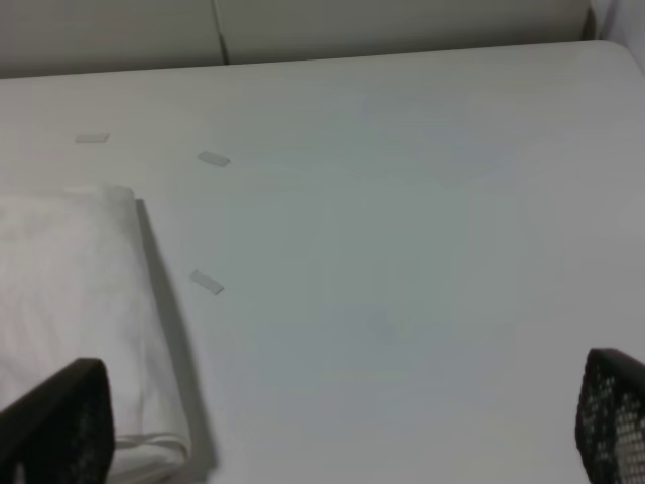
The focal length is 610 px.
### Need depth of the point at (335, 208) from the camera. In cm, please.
48 centimetres

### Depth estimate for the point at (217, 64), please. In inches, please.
26 inches

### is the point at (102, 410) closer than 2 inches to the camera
no

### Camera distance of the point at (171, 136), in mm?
558 millimetres

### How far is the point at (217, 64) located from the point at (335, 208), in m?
0.28 metres

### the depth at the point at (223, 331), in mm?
409 millimetres

